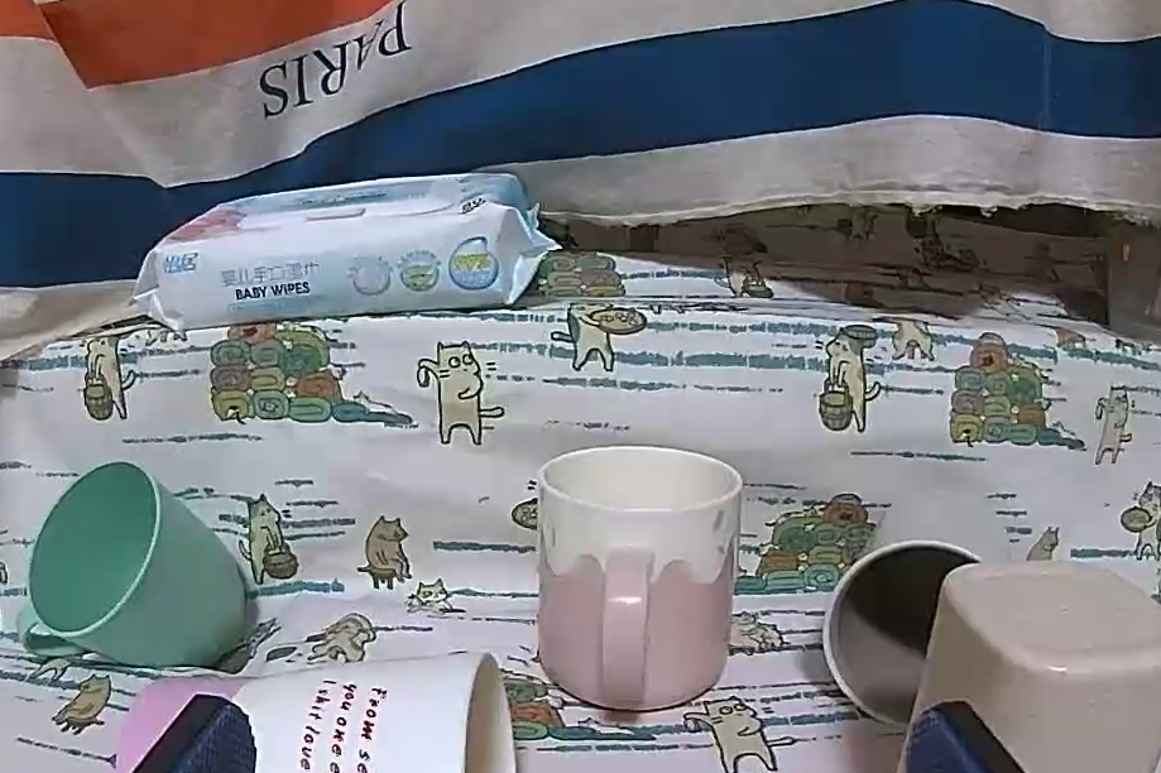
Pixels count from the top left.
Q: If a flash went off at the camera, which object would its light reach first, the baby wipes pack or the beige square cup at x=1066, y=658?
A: the beige square cup
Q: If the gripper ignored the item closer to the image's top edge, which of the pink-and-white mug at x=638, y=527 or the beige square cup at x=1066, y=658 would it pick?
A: the beige square cup
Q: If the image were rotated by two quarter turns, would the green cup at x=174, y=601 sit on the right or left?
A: right
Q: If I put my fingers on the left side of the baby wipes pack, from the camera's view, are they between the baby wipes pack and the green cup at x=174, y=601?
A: yes
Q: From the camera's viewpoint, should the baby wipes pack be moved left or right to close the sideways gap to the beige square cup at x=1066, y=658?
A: right
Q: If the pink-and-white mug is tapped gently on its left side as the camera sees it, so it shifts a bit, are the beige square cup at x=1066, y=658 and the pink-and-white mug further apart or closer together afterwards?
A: closer together
